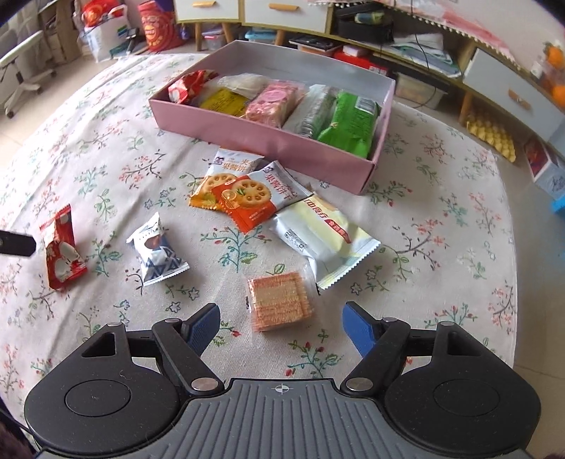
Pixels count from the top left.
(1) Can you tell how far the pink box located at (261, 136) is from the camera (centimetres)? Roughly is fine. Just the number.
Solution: 22
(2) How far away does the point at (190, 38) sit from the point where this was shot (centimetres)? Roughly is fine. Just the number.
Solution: 106
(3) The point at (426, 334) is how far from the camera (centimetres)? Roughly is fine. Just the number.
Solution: 8
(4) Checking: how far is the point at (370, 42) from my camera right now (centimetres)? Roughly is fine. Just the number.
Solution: 71
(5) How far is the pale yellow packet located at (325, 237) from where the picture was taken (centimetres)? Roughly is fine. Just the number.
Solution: 20
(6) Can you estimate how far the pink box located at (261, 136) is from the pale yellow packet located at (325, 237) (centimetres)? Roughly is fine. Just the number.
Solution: 11
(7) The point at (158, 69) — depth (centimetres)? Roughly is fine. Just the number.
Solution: 34
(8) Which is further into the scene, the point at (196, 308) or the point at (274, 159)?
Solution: point at (274, 159)
